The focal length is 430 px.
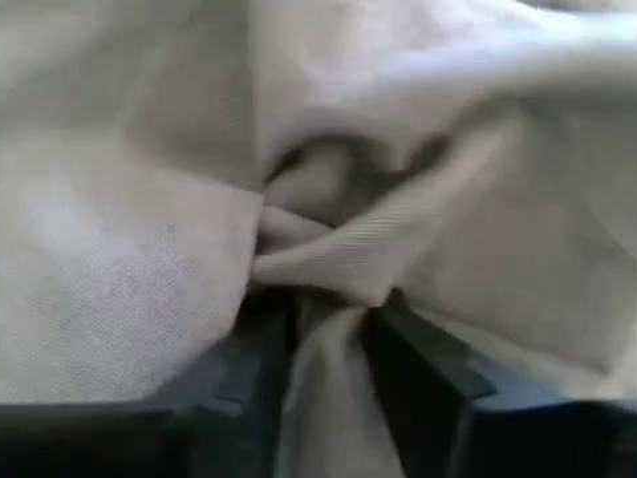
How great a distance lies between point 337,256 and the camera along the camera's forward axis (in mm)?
91

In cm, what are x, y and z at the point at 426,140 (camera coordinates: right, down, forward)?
(2.4, -2.2, 9.8)

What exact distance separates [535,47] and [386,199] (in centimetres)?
4.7

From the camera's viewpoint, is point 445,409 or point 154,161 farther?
point 154,161

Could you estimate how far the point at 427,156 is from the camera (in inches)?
3.88

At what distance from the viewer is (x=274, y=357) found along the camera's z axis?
7.9 cm

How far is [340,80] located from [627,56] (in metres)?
0.062

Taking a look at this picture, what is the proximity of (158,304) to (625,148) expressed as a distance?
112 millimetres

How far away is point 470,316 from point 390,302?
0.017m

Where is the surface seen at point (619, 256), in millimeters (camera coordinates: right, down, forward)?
(68, 4, 101)

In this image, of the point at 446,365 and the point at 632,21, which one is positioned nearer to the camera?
the point at 446,365

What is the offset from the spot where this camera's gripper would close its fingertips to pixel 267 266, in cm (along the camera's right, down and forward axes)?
(-1.4, -1.3, -1.9)

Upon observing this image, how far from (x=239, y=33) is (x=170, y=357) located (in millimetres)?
76

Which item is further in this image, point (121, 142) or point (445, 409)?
point (121, 142)

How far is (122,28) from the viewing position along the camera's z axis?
97 millimetres

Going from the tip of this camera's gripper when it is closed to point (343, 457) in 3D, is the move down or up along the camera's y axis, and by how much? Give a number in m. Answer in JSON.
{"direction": "down", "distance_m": 0.025}

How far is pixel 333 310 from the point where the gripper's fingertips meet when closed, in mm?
17

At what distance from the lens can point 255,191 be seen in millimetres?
97

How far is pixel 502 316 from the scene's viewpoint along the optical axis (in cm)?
9.6

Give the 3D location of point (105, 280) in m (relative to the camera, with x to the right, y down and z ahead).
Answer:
(-0.042, 0.008, 0.083)

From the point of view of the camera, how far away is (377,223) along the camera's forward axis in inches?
3.60

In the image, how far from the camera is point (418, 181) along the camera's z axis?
95 millimetres

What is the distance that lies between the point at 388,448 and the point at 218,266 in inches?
2.02

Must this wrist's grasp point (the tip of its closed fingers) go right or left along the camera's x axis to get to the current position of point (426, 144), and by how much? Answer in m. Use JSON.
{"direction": "right", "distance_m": 0.021}

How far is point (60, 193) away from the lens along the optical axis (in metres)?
0.089
